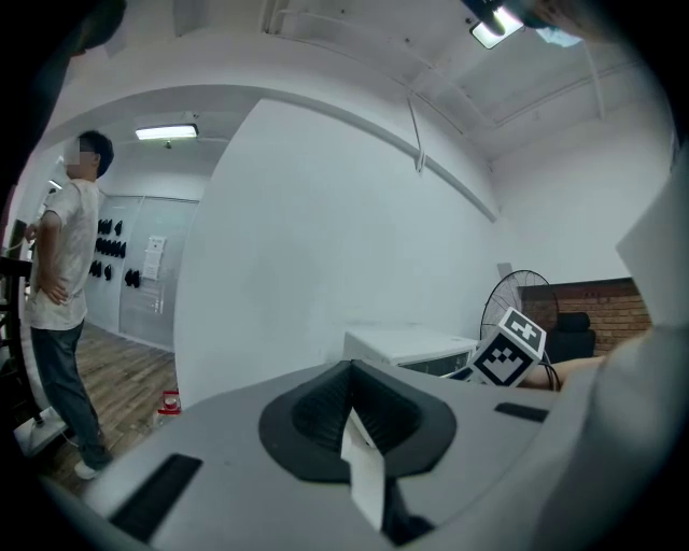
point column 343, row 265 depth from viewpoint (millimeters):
651
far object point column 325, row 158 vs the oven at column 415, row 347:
point column 325, row 158
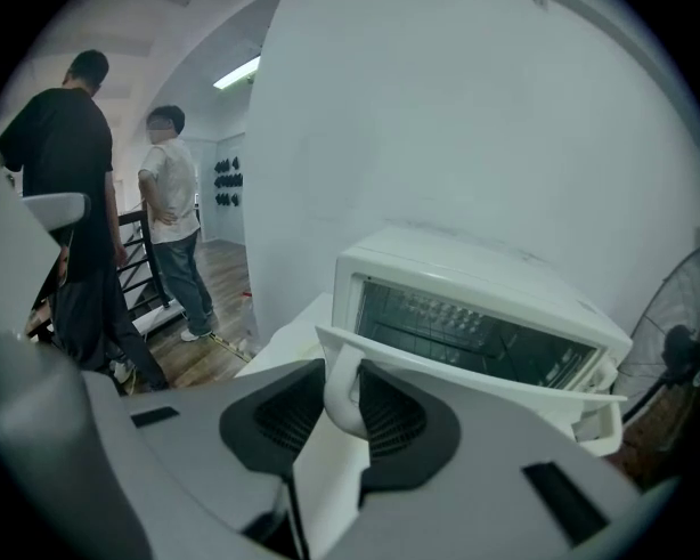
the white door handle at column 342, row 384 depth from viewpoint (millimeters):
99
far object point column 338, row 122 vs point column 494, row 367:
point column 338, row 122
